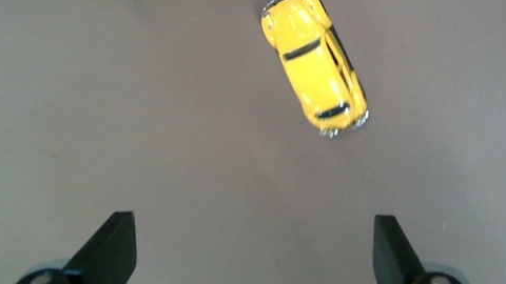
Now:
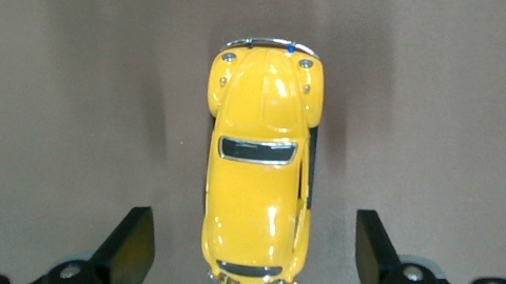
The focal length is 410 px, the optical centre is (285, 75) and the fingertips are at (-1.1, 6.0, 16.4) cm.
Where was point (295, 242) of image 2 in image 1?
[350, 87]
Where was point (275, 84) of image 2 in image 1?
[295, 15]
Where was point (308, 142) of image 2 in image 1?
[328, 35]
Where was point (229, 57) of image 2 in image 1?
[267, 14]
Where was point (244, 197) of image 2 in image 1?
[308, 74]
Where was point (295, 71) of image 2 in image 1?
[301, 2]
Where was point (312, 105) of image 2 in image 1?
[319, 14]
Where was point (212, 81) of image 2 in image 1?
[265, 31]
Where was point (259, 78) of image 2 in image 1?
[286, 16]
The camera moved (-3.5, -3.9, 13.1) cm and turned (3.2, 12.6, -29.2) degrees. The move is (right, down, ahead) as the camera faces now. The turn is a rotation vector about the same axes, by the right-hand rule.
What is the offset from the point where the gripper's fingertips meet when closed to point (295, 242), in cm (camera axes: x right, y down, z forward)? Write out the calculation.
Same point in image 1: (350, 87)
Lens distortion: small
With the camera's turn undone = (350, 87) rotated by (-3.2, -12.6, 29.2) degrees = (243, 117)
Disparity in y = 117 - 242 = -125 px
Pixels from centre = 117 - 75 = 42 px
Depth = (focal length * move down - pixels from centre * move ahead) / disparity = (410 * (-3.9) - 42 * 13.1) / (-125) = (-1599 - 550.2) / (-125) = -2149.2 / (-125) = 17.2 cm
Right of the camera = (x - centre x) * depth / focal length = (295 - 285) * 17.2 / 410 = 0.4 cm
Down from the camera = (y - centre y) * depth / focal length = (242 - 75) * 17.2 / 410 = 7.0 cm
Offset = (right, down, depth) - fingertips = (0.4, 7.0, 17.2) - (-1.1, 6.0, 16.4) = (1.5, 1.0, 0.8) cm
Would the fingertips close on that exact spot? maybe
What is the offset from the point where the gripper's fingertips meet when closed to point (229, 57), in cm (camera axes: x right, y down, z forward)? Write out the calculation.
Same point in image 1: (267, 14)
Lens distortion: small
With the camera's turn undone = (267, 14) rotated by (-3.2, -12.6, 29.2) degrees = (206, 11)
Disparity in y = 11 - 57 = -46 px
Pixels from centre = 11 - 75 = -64 px
Depth = (focal length * move down - pixels from centre * move ahead) / disparity = (410 * (-3.9) - (-64) * 13.1) / (-46) = (-1599 - (-838.4)) / (-46) = -760.6 / (-46) = 16.5 cm
Right of the camera = (x - centre x) * depth / focal length = (229 - 285) * 16.5 / 410 = -2.3 cm
Down from the camera = (y - centre y) * depth / focal length = (57 - 75) * 16.5 / 410 = -0.7 cm
Offset = (right, down, depth) - fingertips = (-2.3, -0.7, 16.5) - (-1.1, 6.0, 16.4) = (-1.2, -6.7, 0.1) cm
Would the fingertips close on that exact spot? no
